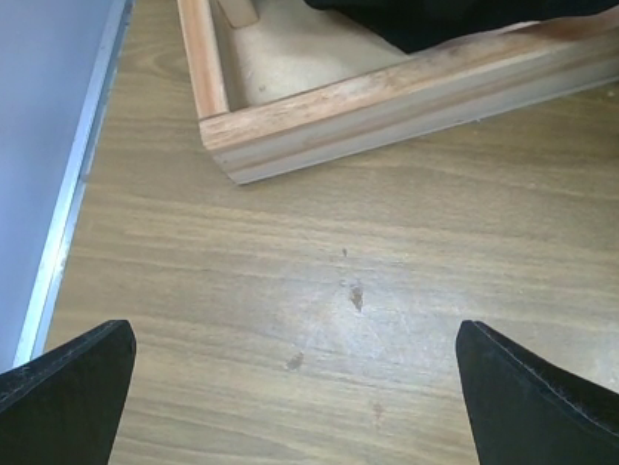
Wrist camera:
Could you estimate how far point 477,283 is from the camera?
[A] 0.291 meters [B] 1.176 meters [C] 2.367 meters [D] 0.585 meters
A

Tell me the distance from the camera to point 541,88.
[A] 1.182 meters [B] 0.742 meters [C] 0.293 meters [D] 0.466 meters
C

How much farther from the camera is point 446,405 than point 2,419?
[A] 0.061 meters [B] 0.108 meters [C] 0.189 meters
C

dist point 446,405 to point 541,88?
[A] 0.165 meters [B] 0.109 meters
A

Point 52,89 is it farther from camera than point 373,206?
[A] Yes [B] No
A

Report the depth value at point 101,227.
[A] 0.188 meters [B] 0.340 meters
B

